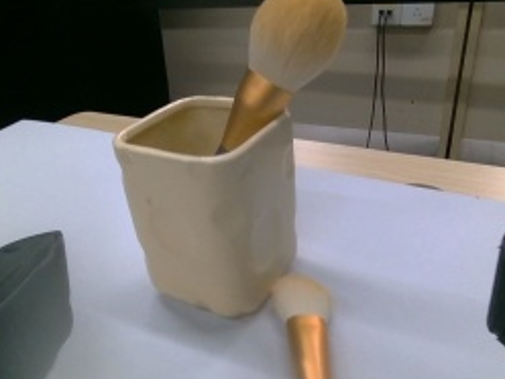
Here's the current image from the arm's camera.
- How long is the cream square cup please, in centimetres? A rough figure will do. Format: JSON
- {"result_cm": 14}
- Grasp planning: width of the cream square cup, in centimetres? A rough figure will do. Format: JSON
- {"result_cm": 9}
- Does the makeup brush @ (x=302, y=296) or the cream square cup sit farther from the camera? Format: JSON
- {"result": "makeup brush"}
